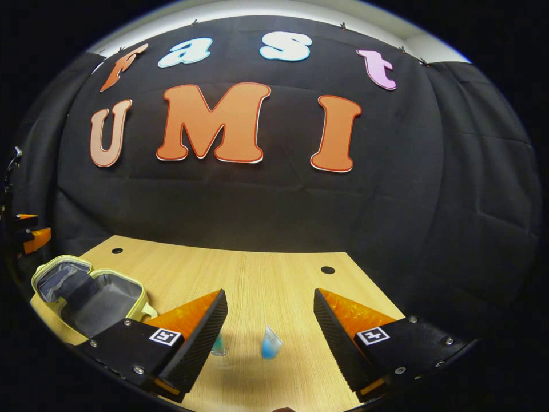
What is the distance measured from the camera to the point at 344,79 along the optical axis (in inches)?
17.65

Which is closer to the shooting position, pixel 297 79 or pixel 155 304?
pixel 155 304

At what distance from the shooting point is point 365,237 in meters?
0.671

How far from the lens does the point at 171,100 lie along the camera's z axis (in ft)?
1.422

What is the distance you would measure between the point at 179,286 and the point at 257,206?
0.375 meters

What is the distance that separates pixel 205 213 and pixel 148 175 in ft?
0.842

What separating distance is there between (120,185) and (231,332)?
665 mm

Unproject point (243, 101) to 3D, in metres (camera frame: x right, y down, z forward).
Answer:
(-0.089, -0.352, 0.459)

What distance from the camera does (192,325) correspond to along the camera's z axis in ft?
0.259

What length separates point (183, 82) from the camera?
0.418m

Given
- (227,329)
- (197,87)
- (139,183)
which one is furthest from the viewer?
(139,183)

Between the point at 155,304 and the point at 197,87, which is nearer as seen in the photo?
the point at 155,304

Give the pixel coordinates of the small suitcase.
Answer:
(89, 292)

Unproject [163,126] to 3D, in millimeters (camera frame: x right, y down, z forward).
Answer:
(-354, -292, 461)

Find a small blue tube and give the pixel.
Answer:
[271,345]

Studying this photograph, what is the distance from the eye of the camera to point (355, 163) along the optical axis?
554 mm

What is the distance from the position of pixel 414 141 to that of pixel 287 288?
2.550 ft

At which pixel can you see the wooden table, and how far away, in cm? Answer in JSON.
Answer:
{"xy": [243, 269], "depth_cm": 56.6}

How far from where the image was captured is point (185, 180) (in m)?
0.536

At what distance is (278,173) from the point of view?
1.803 feet
